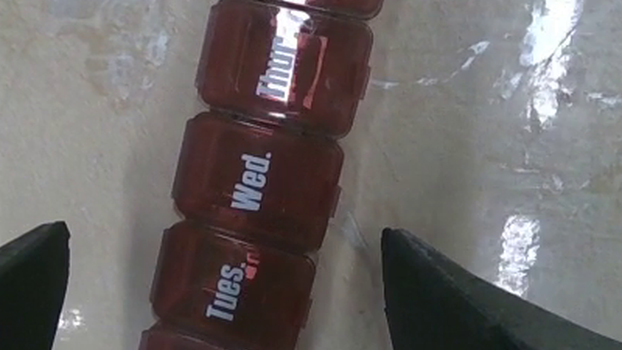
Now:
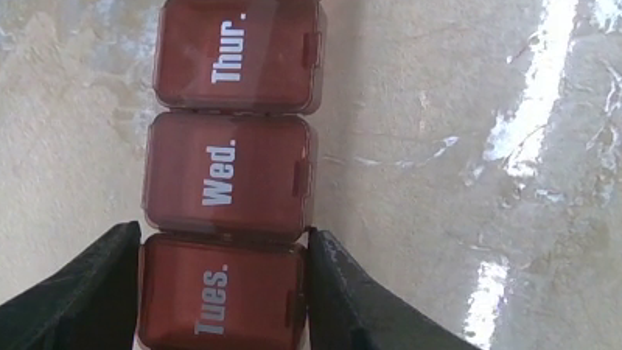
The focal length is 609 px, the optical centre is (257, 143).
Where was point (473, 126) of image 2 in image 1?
[505, 27]
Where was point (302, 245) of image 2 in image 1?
moved
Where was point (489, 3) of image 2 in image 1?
out of view
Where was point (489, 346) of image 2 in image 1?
[552, 285]
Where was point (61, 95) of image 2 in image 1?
[25, 51]
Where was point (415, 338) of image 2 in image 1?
on the gripper
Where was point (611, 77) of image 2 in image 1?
out of view
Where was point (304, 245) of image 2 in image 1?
moved
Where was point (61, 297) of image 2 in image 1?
on the gripper
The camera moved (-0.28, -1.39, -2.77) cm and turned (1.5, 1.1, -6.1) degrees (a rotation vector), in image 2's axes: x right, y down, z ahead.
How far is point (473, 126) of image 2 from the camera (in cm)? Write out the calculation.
Same point in image 1: (505, 27)
Lens distortion: small
Without the rotation = (505, 27) rotated by (-1.5, -1.1, 6.1) degrees = (500, 70)
Parallax in y = 70 - 126 = -56 px
Pixels from centre = 70 - 143 = -73 px
Depth = (focal length * move down - pixels from centre * move ahead) / parallax = (609 * (-1.39) - (-73) * (-2.77)) / (-56) = (-846.51 - 202.21) / (-56) = -1048.72 / (-56) = 18.7 cm
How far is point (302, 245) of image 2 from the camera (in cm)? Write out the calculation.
Same point in image 1: it moved, so can't triangulate
Estimated depth: about 13.8 cm
